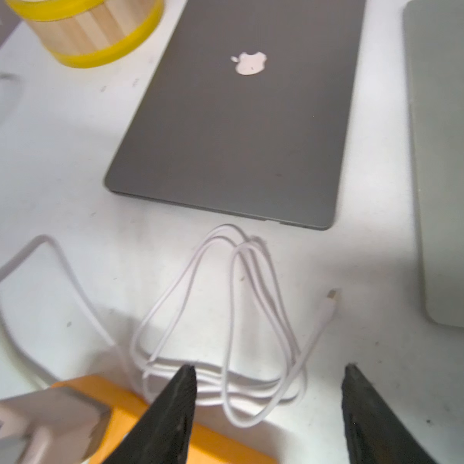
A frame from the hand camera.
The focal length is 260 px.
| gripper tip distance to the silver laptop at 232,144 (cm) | 19 |
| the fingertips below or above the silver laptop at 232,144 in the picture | below |
